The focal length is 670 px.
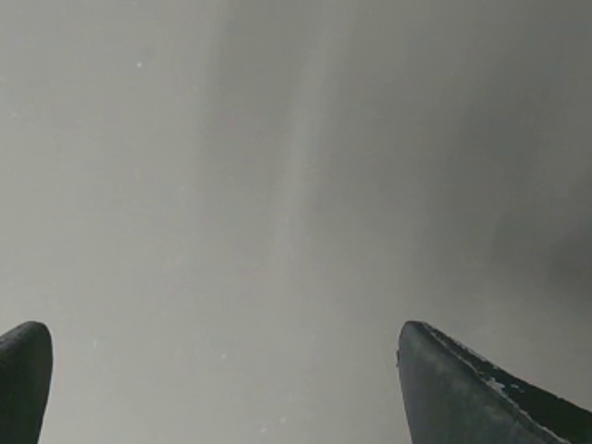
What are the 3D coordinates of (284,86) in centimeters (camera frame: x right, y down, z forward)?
(-0.4, -3.9, 19.2)

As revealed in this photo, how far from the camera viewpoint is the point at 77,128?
245mm

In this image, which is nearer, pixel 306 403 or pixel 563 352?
pixel 563 352

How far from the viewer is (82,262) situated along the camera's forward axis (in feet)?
0.852

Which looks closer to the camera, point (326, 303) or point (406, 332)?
point (406, 332)

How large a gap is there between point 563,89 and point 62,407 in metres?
0.242

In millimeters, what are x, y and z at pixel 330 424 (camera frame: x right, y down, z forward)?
(11, 64, 210)

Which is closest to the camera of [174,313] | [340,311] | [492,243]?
[492,243]

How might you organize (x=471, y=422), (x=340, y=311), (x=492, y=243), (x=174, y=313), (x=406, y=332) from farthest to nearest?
(x=174, y=313) → (x=340, y=311) → (x=492, y=243) → (x=406, y=332) → (x=471, y=422)

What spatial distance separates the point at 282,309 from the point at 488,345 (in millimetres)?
64

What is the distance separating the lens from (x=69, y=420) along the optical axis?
0.290 metres

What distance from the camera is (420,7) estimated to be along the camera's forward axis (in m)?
0.167

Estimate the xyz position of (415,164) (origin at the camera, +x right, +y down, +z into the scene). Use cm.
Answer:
(3.1, -1.5, 17.7)

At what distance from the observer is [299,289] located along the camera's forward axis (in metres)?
0.205

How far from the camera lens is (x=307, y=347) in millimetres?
208

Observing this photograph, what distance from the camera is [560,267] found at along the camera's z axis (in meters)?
0.162

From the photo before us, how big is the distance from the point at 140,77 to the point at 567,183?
136 mm

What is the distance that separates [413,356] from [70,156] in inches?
6.45

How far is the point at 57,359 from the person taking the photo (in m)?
0.285

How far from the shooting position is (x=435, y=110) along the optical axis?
0.559 feet

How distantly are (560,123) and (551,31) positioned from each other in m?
0.020

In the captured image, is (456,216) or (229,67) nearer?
(456,216)

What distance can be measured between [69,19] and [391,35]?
12.4 cm
